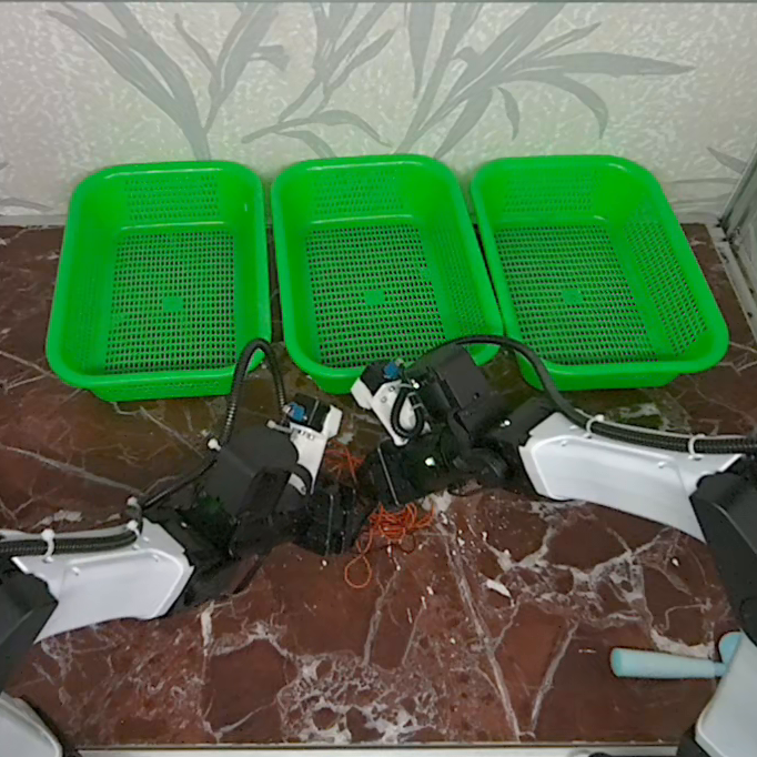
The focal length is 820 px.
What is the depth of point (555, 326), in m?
1.106
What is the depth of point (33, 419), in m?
1.026
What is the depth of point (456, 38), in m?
1.050
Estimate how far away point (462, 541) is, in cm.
92.1
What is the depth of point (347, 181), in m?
1.196
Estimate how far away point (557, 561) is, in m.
0.906
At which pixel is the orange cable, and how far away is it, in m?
(424, 543), 0.920 m
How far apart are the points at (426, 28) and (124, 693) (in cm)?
84.3
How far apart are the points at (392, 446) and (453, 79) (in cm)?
53.5
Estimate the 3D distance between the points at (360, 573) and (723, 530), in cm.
47.4
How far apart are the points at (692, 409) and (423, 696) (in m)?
0.501
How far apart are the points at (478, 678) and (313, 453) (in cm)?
28.8
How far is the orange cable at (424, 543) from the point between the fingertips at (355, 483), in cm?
10.4
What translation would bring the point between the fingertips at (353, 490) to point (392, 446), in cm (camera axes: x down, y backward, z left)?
-5.7, 5.5, -3.7
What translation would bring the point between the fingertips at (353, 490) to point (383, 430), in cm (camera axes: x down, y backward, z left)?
-7.2, 4.3, -2.9
